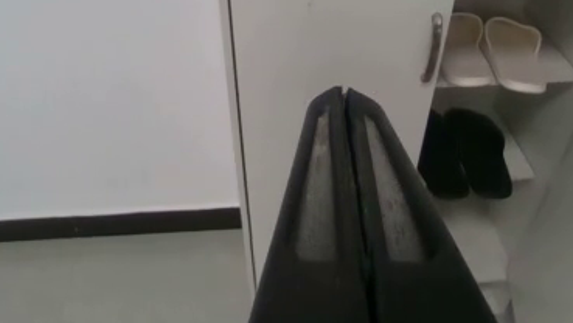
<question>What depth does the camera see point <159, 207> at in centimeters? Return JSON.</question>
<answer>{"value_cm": 104.7}</answer>
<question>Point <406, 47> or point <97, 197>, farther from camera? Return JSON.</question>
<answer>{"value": "point <97, 197>"}</answer>
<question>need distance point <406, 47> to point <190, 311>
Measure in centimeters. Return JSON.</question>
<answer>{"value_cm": 68.7}</answer>
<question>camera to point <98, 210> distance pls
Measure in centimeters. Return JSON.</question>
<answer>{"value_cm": 104.0}</answer>
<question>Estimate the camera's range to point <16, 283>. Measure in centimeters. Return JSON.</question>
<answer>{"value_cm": 102.7}</answer>
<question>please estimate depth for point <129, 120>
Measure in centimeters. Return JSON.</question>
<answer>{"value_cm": 88.2}</answer>
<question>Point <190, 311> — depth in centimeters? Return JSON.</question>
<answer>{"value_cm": 98.5}</answer>
